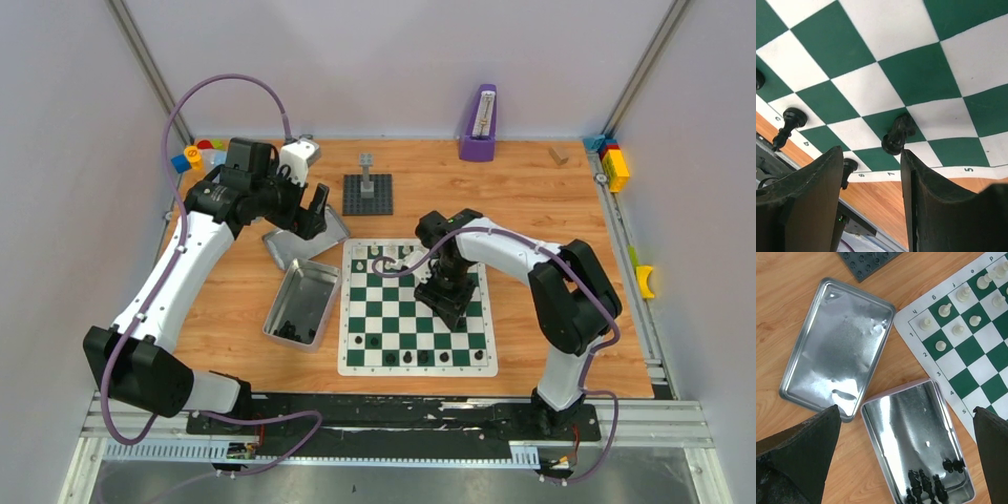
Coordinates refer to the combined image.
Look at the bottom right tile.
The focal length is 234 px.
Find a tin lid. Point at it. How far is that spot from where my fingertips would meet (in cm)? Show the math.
Where the fingertips would meet: at (907, 411), depth ≈ 14.9 cm
Tin lid: at (832, 349), depth ≈ 35.4 cm
Ahead = object depth - fingertip depth = 35.4 - 14.9 = 20.5 cm
Right of the fingertips ≈ -11.4 cm
Down from the fingertips ≈ -7.0 cm
Total distance = sqrt(ahead^2 + right^2 + down^2) = sqrt(20.5^2 + (-11.4)^2 + (-7.0)^2) = 24.5 cm
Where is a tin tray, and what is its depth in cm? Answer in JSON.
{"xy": [892, 430], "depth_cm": 37.0}
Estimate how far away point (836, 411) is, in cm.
14.1
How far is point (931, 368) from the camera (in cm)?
36.8
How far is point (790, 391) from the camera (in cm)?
35.4
